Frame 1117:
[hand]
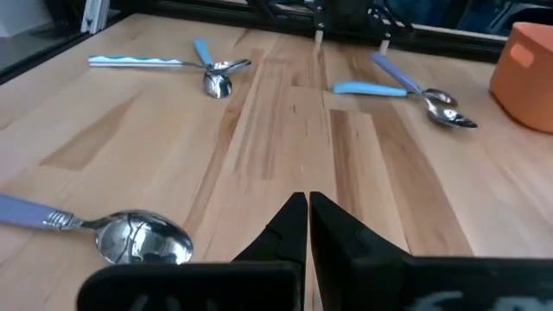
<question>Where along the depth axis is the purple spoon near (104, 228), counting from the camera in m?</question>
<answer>0.158 m.</answer>
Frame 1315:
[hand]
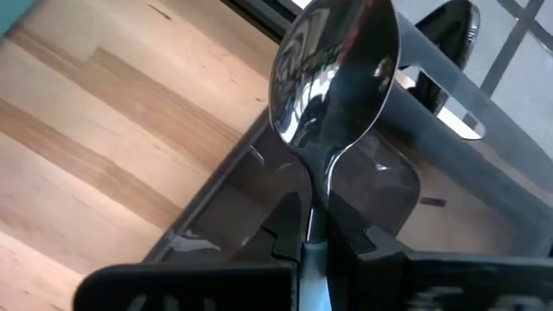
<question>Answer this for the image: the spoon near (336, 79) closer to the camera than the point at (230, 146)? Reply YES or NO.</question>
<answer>YES.</answer>
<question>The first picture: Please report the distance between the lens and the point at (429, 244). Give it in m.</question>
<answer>0.182 m.</answer>
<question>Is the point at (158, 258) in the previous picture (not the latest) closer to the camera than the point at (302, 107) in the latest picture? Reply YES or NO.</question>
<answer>NO.</answer>
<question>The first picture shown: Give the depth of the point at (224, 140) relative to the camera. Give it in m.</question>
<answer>0.240 m.</answer>
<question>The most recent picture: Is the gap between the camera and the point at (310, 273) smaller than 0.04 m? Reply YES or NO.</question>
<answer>NO.</answer>
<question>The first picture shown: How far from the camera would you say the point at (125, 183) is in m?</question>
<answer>0.194 m.</answer>
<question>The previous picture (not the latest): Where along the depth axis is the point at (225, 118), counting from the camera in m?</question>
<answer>0.264 m.</answer>
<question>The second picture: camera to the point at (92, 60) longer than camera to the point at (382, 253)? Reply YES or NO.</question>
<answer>YES.</answer>
